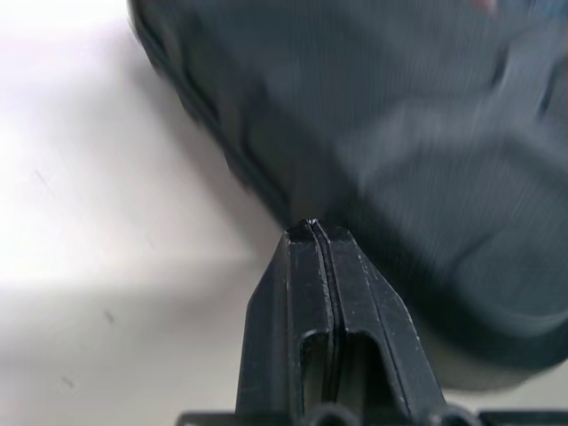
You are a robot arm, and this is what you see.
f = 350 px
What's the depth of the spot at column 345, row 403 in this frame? approx. 6.4 cm
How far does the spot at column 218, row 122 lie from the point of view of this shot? approx. 13.3 cm
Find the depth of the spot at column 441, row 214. approx. 9.5 cm
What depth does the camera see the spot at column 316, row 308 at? approx. 6.1 cm
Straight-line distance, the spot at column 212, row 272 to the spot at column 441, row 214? approx. 7.8 cm
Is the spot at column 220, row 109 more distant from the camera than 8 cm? yes
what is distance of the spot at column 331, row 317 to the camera approx. 6.0 cm
